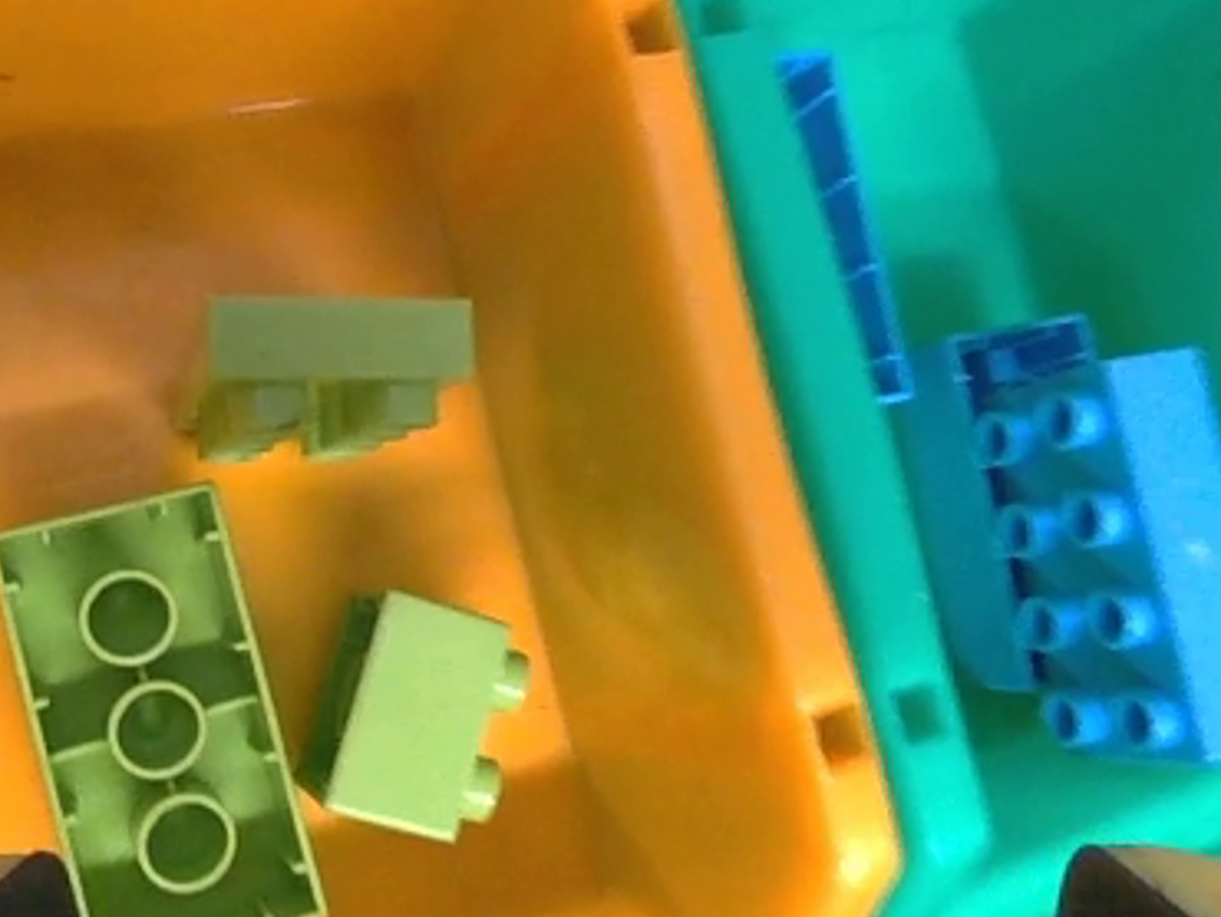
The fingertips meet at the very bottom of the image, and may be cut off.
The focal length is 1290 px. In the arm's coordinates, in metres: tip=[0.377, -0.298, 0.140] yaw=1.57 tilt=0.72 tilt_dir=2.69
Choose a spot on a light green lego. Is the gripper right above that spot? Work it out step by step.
Light green lego: at (417, 684)
Where the gripper would land: (336, 808)
Gap right in the image ≈ 0.011 m
Gap up in the image ≈ 0.016 m
Image right, in the arm's axes = (cos(yaw), sin(yaw)) = (cos(1.57), sin(1.57)) = (0.001, 1.000)
Image up, in the arm's axes = (-sin(yaw), cos(yaw)) = (-1.000, 0.001)
Move = gap right × image right + gap up × image up = 0.011 × (0.001, 1.000) + 0.016 × (-1.000, 0.001) = (-0.016, 0.011) m
Goal = tip + move = (0.377, -0.298) + (-0.016, 0.011) = (0.361, -0.287) m
Distance to move = √((-0.016)² + 0.011²) = 0.019 m
Lined up (within 0.02 m)? 0.019 < 0.02, so yes
